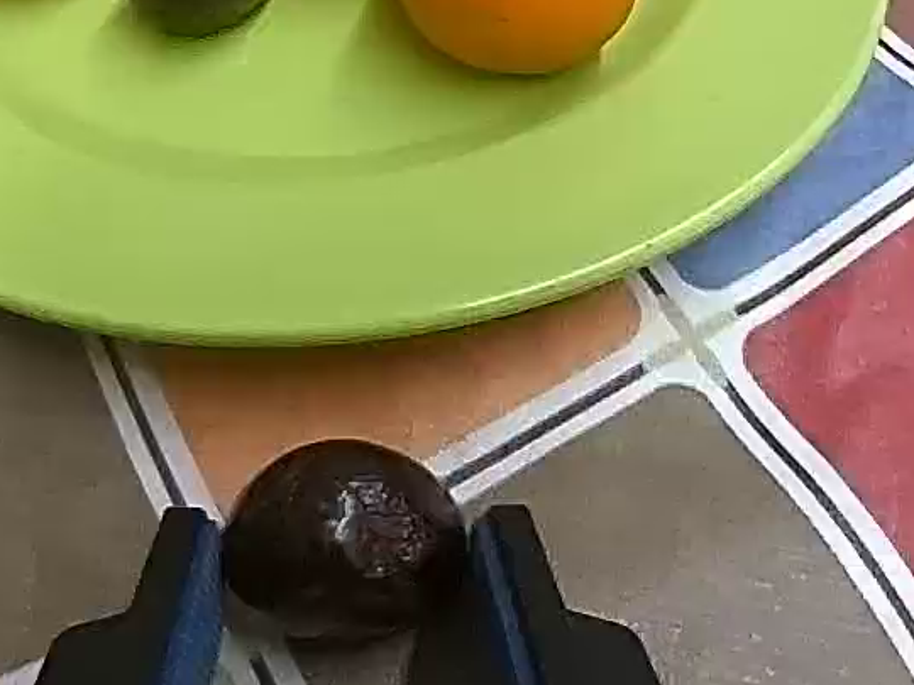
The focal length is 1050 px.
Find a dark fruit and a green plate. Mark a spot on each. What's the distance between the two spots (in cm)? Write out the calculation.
Dark fruit: pixel (342, 537), depth ≈ 11.6 cm
Green plate: pixel (295, 178), depth ≈ 16.0 cm
Gap in the image plane ≈ 4.4 cm
Depth gap = 16.0 - 11.6 = 4.4 cm
Straight-line distance = sqrt(gap in the image plane^2 + depth gap^2) = sqrt(4.4^2 + 4.4^2) = 6.2 cm
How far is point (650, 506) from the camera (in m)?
0.134
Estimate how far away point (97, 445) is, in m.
0.146
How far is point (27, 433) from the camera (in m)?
0.149
